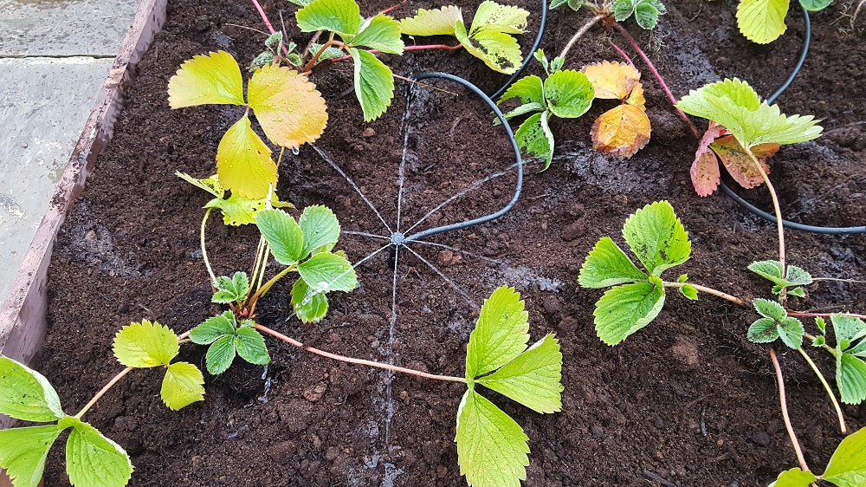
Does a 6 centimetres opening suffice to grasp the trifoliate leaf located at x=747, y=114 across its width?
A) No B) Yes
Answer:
A) No
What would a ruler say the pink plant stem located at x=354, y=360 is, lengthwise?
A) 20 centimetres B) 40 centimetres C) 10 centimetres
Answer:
A) 20 centimetres
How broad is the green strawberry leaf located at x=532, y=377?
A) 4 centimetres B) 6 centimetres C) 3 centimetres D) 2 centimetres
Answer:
B) 6 centimetres
